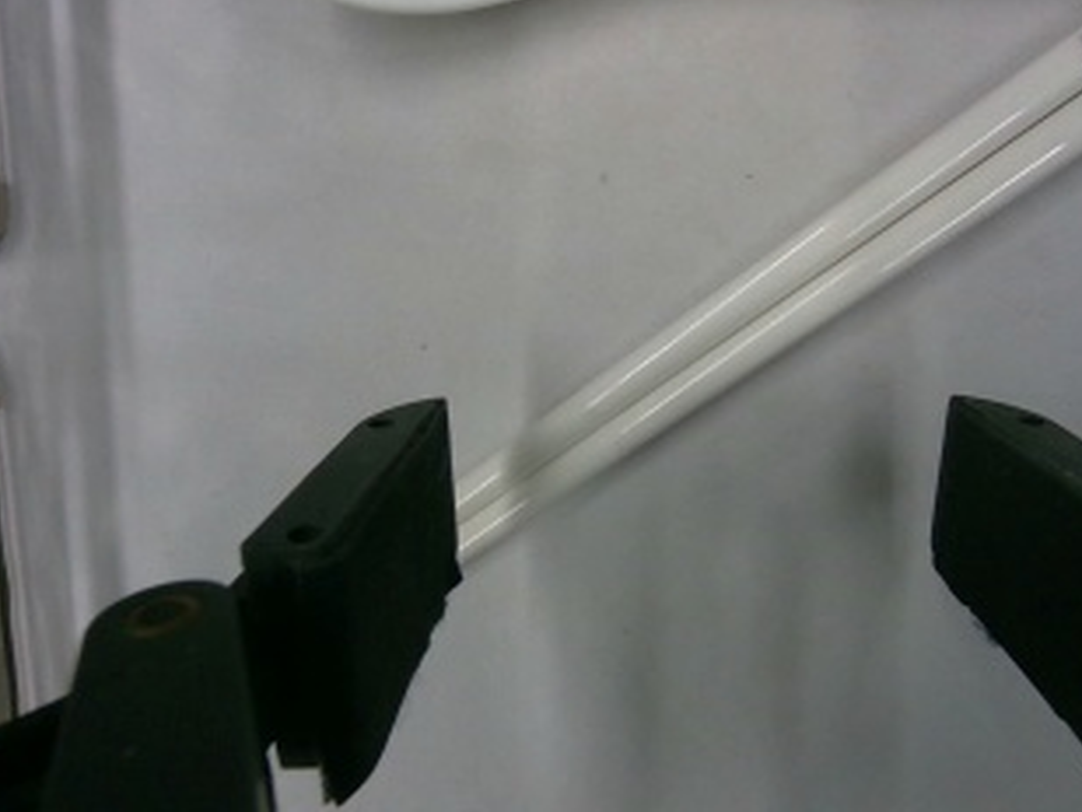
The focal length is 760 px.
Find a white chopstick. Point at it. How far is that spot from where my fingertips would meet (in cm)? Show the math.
Where the fingertips would meet: at (701, 442), depth ≈ 11.4 cm
White chopstick: at (758, 348), depth ≈ 11.9 cm
Forward = object depth - fingertip depth = 11.9 - 11.4 = 0.5 cm
Right of the fingertips ≈ 0.9 cm
Down from the fingertips ≈ -1.4 cm
Straight-line distance = sqrt(forward^2 + right^2 + down^2) = sqrt(0.5^2 + 0.9^2 + (-1.4)^2) = 1.7 cm
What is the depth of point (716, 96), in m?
0.117
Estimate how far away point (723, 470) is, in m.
0.122
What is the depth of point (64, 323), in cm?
13.7
